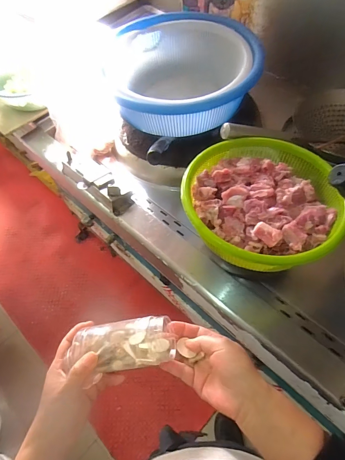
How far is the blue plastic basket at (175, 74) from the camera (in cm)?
80.9
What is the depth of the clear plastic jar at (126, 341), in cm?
36.6
